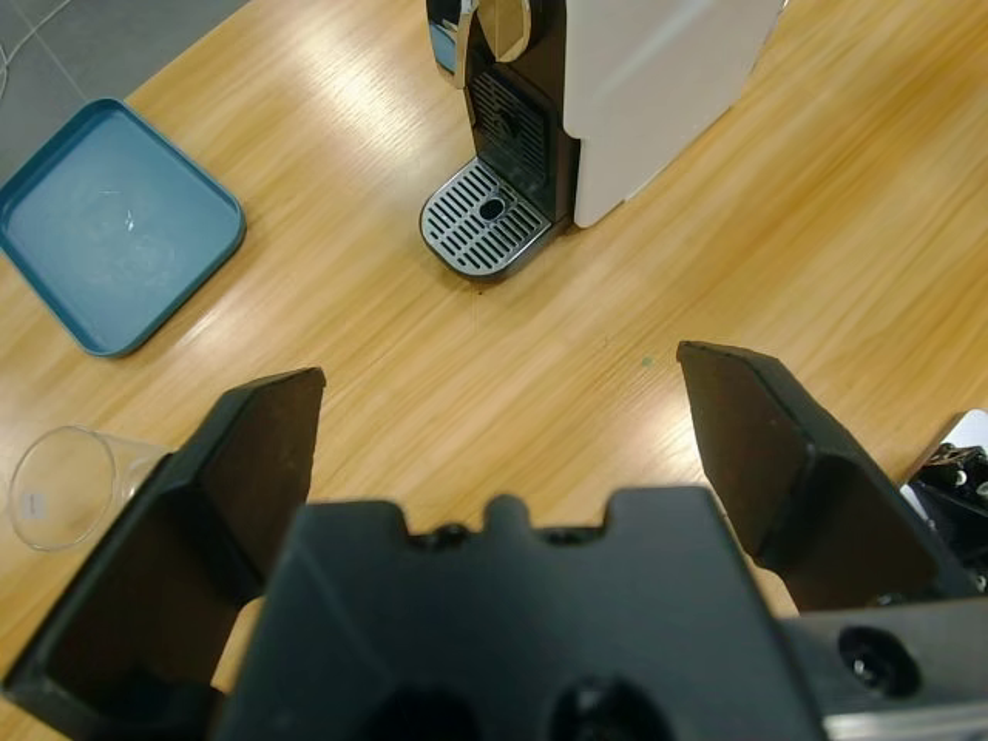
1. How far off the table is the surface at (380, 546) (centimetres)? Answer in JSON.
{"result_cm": 26.8}
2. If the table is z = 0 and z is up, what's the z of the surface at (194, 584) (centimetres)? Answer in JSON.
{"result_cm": 24.7}
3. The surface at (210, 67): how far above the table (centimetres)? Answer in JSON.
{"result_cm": 0.0}
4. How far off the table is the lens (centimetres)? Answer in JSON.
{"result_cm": 32.3}
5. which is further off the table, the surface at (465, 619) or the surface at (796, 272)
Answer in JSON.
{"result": "surface at (465, 619)"}
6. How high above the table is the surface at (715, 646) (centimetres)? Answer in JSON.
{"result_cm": 27.4}
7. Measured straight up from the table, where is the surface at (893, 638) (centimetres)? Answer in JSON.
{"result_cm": 26.8}
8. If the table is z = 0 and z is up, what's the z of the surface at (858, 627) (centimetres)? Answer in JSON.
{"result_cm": 26.7}
